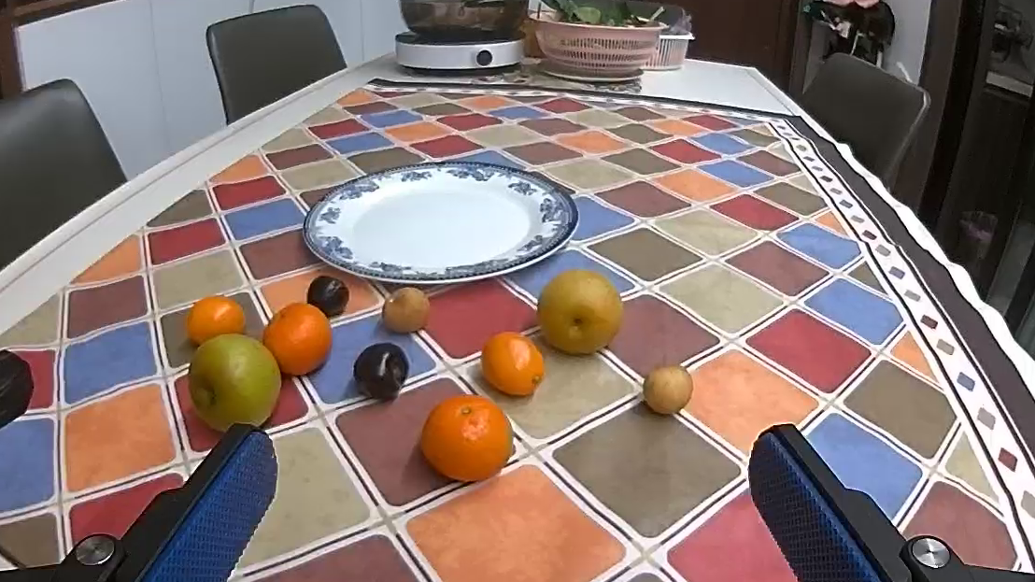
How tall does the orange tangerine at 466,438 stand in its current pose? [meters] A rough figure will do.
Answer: 0.03 m
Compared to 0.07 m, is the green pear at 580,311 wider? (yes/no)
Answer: No
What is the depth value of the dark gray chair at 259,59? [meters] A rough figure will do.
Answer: 1.00 m
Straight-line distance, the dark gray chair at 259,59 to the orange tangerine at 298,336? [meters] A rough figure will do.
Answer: 0.92 m
